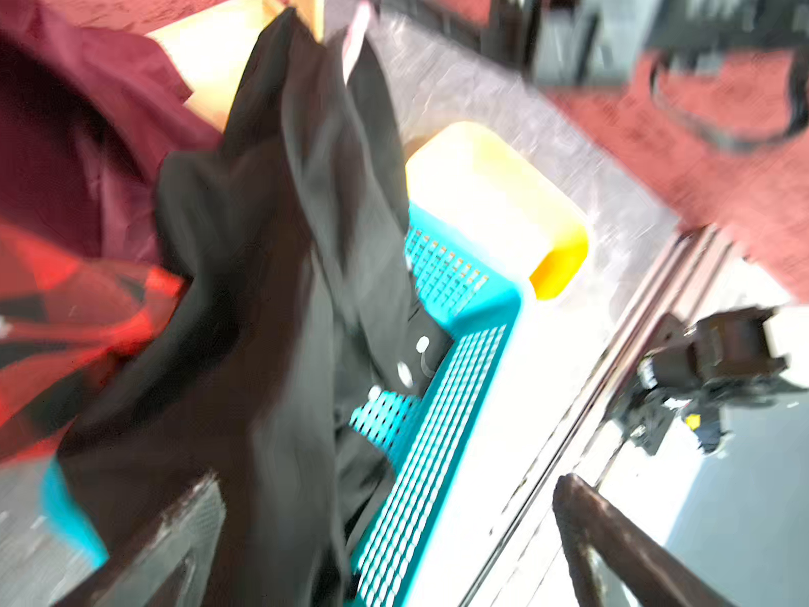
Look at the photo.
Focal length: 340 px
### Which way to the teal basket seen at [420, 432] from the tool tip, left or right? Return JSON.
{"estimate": "right"}

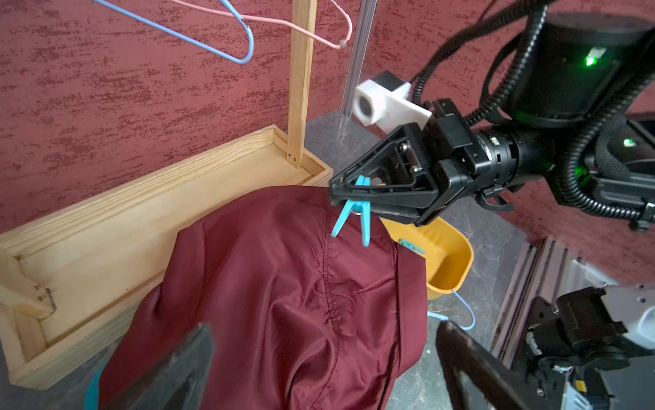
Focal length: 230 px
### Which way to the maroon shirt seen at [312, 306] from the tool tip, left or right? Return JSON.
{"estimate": "left"}

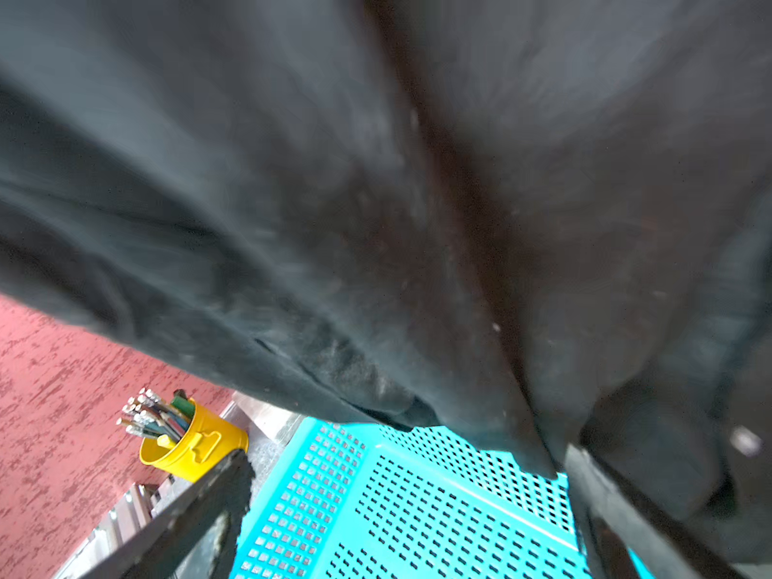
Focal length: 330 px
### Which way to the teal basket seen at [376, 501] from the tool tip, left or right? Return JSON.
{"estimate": "left"}

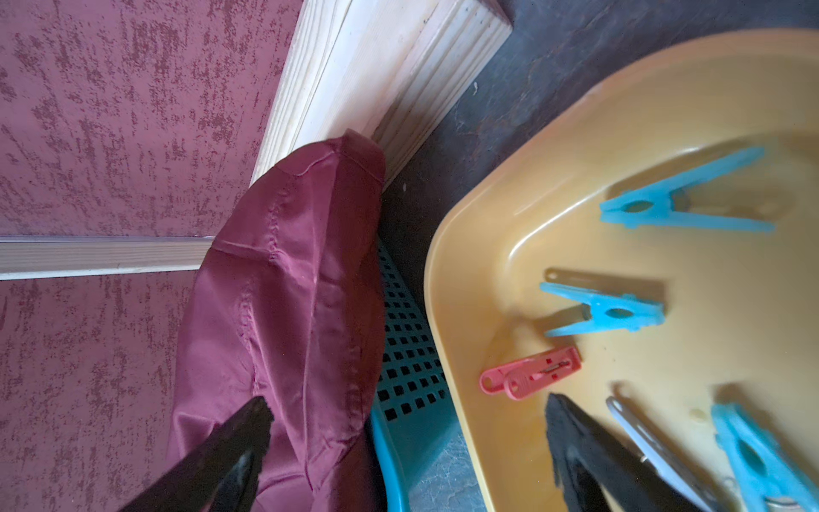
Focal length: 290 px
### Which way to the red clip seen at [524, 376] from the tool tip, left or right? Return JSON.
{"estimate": "right"}

